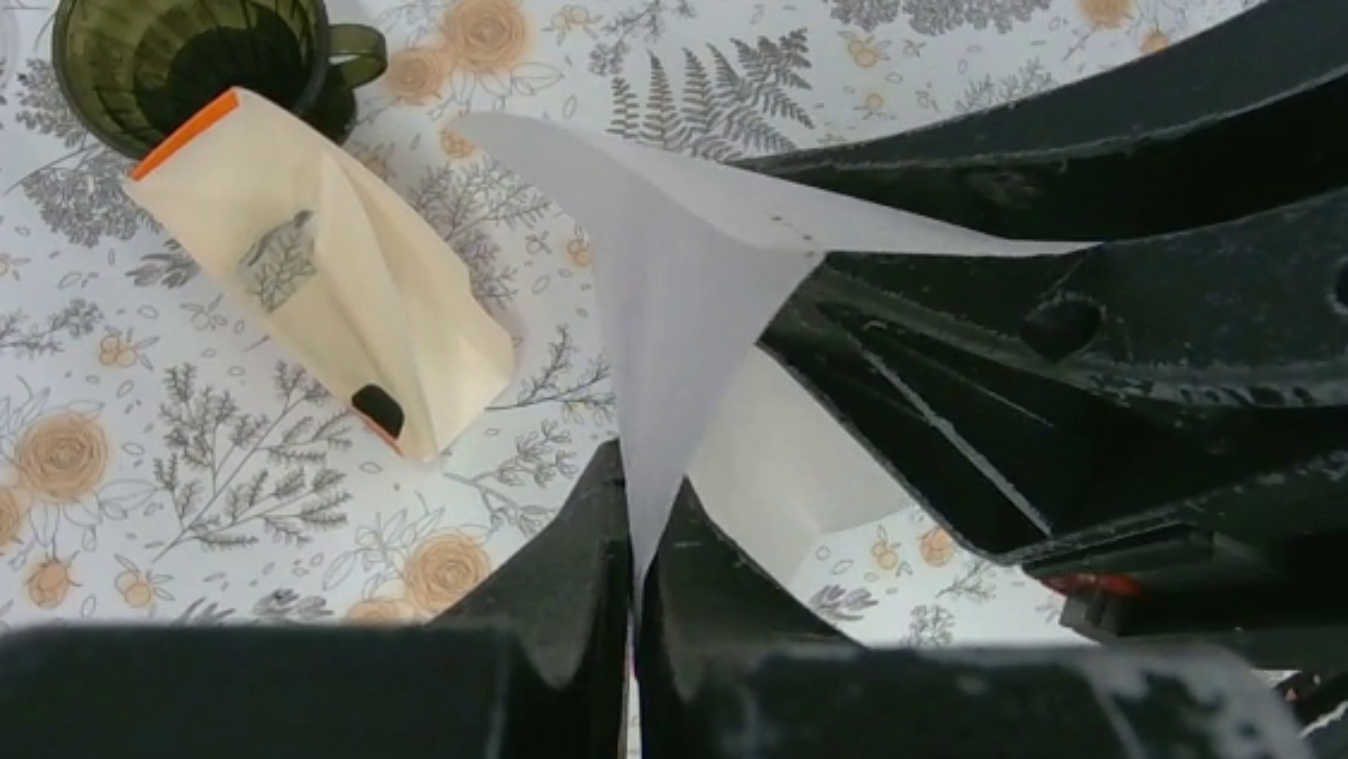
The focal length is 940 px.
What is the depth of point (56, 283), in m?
0.430
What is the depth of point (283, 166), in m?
0.367
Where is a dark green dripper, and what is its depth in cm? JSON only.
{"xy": [190, 25], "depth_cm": 41.0}
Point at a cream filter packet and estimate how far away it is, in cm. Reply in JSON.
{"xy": [322, 269], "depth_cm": 43.5}
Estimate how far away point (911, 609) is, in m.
0.449
